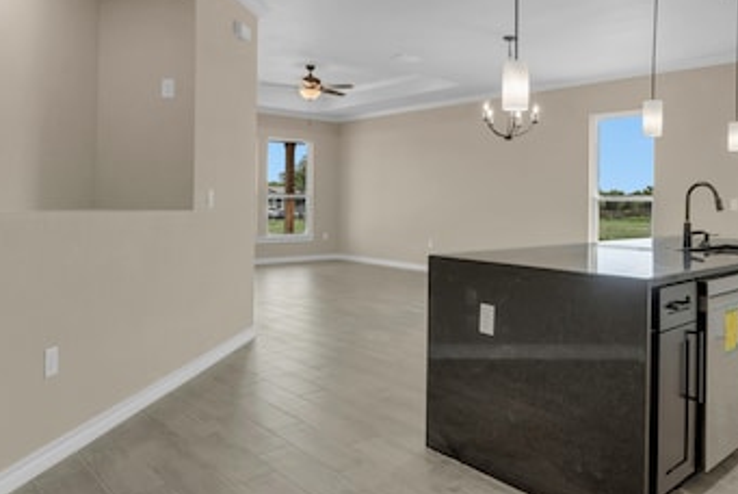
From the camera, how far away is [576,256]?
254 centimetres

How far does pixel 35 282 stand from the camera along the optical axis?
281 cm

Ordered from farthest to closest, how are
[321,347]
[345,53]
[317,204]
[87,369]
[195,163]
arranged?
1. [317,204]
2. [345,53]
3. [321,347]
4. [195,163]
5. [87,369]

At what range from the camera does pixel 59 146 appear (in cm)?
372

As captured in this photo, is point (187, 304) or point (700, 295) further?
point (187, 304)

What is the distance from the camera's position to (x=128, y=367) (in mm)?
3486

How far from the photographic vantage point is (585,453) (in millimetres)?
2031

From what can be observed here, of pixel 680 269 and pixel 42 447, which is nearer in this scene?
pixel 680 269

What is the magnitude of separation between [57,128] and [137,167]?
47 centimetres

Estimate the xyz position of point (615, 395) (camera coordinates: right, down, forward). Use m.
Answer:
(0.87, 0.52, 1.91)

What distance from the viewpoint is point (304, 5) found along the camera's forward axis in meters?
4.91

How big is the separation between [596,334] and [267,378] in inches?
99.7

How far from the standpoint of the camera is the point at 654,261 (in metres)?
2.32

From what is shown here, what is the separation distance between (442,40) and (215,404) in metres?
3.96

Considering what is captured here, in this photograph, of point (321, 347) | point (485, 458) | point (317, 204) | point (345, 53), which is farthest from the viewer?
point (317, 204)

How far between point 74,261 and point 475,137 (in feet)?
20.9

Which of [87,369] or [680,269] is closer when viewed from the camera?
[680,269]

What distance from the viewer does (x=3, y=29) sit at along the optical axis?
3276mm

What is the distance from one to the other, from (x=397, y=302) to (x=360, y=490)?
4249 millimetres

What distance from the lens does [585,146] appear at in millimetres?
6857

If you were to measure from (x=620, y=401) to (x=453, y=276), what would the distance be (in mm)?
933

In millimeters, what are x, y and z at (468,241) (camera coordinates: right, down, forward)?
(1577, -91, 8647)

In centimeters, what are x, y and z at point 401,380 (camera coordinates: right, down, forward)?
(25, 85, 382)
